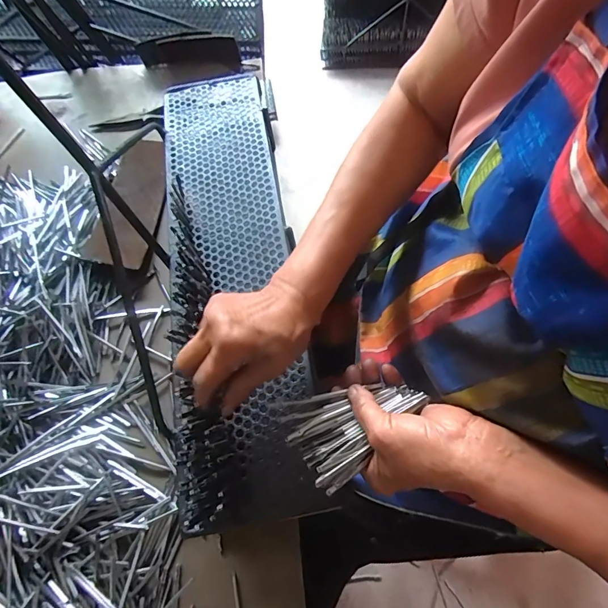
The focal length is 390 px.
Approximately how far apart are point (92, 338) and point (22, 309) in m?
0.098

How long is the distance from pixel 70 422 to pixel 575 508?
512 millimetres

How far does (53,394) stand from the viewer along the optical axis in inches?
19.12

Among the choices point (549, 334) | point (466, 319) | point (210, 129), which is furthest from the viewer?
point (210, 129)

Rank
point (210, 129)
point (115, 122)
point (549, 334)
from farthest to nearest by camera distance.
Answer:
point (115, 122)
point (210, 129)
point (549, 334)

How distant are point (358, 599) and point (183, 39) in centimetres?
115.0

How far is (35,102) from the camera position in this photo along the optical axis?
11.31 inches

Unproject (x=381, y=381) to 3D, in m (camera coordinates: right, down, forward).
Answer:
(0.069, 0.070, 0.346)

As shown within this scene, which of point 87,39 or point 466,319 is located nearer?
point 466,319

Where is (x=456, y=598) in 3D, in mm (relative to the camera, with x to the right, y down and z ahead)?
(306, 591, 780)

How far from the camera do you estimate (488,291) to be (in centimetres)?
28.5

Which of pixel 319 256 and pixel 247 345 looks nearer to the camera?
pixel 247 345

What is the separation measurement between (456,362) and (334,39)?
152.3 cm

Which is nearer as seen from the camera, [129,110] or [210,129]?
[210,129]

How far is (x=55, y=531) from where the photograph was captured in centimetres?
40.3

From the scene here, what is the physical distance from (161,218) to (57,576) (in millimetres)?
463

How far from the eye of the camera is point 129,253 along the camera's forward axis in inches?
21.70

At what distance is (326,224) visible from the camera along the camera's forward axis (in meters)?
0.344

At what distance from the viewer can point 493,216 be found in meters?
0.232

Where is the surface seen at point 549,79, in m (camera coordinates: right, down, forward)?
(0.124, -0.114, 0.197)

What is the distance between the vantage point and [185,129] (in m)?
0.569

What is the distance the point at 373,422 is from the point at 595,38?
0.257 meters

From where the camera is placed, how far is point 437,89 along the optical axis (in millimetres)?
295
